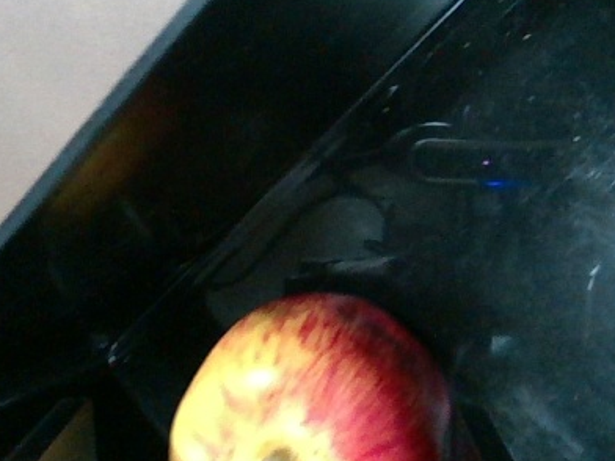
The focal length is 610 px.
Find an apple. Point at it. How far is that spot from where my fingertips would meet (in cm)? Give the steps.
Where the fingertips would meet: pixel (272, 441), depth ≈ 16.4 cm
Apple: pixel (308, 431), depth ≈ 13.4 cm
Ahead = object depth − fingertip depth = 13.4 − 16.4 = -3.0 cm
Right of the fingertips ≈ 1.0 cm
Down from the fingertips ≈ -1.4 cm
Distance = √(ahead² + right² + down²) = √((-3.0)² + 1.0² + (-1.4)²) = 3.5 cm
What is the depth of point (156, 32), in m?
0.213
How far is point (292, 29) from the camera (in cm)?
12.1
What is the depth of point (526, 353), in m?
0.181
